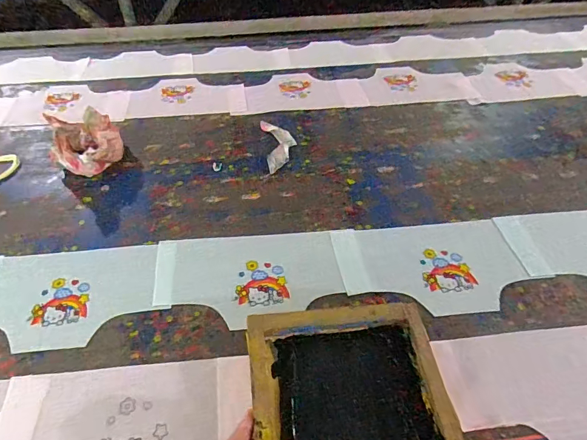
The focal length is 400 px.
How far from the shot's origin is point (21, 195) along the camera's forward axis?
694 mm

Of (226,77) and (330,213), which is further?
(226,77)

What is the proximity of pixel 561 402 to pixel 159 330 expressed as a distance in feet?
1.694

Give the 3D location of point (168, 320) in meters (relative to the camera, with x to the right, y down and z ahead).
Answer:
(-0.178, 0.142, 0.552)

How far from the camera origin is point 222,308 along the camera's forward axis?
1.870 ft

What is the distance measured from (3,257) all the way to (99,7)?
1324 mm

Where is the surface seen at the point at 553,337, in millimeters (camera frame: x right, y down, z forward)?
(335, 152, 544)

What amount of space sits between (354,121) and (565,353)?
1.840ft

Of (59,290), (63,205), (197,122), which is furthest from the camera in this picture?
(197,122)

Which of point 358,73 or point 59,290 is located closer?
point 59,290

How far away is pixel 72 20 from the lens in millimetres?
1559

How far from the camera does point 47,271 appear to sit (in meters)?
0.589

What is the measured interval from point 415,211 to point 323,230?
0.174m

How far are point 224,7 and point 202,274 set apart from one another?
4.703 feet

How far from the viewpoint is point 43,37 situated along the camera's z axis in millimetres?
1134

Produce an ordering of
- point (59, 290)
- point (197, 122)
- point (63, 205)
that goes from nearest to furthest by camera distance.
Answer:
point (59, 290)
point (63, 205)
point (197, 122)

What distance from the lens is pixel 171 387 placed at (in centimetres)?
49.4

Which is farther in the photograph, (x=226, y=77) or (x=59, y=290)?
(x=226, y=77)

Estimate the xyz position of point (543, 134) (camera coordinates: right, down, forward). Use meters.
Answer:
(0.518, -0.178, 0.874)

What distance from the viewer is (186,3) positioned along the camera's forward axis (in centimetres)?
152.4

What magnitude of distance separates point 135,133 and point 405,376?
688 millimetres

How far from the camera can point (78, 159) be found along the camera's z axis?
0.696 m

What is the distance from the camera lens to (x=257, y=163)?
0.771 m
